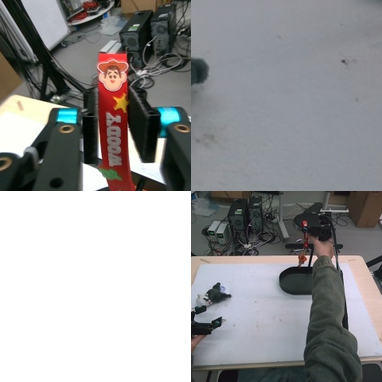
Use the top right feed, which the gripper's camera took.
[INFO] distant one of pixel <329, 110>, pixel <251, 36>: Pixel <251, 36>.
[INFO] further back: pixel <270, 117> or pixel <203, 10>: Pixel <203, 10>.
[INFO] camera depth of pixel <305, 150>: 205 millimetres.
